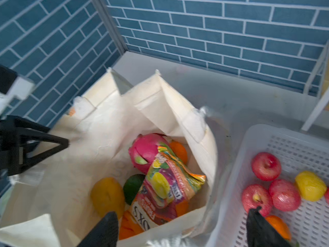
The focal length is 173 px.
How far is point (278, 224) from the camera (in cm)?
32.9
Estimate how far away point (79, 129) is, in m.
0.348
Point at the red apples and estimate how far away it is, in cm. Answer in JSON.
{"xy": [266, 166], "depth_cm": 38.4}
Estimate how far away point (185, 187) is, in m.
0.290
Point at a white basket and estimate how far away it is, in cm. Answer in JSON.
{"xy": [234, 171], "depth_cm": 35.2}
